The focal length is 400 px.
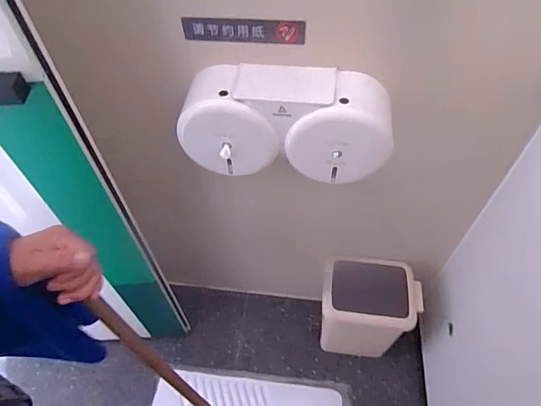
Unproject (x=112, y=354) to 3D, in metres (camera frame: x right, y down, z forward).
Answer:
(-0.507, 0.489, 1.283)

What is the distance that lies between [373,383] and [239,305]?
49.7 centimetres

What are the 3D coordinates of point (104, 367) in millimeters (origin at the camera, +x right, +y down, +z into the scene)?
(-525, 520, 1261)

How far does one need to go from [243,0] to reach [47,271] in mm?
445

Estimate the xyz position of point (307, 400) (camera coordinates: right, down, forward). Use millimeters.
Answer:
(115, 604, 1222)

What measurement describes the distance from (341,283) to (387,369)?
373mm

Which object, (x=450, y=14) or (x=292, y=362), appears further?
(x=292, y=362)

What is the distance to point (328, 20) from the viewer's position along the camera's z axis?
60.4 centimetres

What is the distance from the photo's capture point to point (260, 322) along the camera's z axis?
4.424ft

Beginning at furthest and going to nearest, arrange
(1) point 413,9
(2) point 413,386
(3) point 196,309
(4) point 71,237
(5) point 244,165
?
(3) point 196,309 > (2) point 413,386 > (5) point 244,165 > (1) point 413,9 > (4) point 71,237

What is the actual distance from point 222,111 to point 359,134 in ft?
0.724

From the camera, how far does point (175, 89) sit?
0.730 metres

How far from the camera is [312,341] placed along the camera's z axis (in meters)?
1.304

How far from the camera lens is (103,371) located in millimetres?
1254

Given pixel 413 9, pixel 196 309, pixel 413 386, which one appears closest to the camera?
pixel 413 9

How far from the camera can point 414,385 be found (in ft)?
3.937

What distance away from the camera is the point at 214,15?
608mm

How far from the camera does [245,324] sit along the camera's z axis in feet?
4.411

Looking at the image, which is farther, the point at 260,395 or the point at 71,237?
the point at 260,395

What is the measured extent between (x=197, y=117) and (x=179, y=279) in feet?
3.038

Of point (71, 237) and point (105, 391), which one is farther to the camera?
point (105, 391)

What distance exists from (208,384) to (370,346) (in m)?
0.513

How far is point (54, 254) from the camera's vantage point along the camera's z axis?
41.6 centimetres
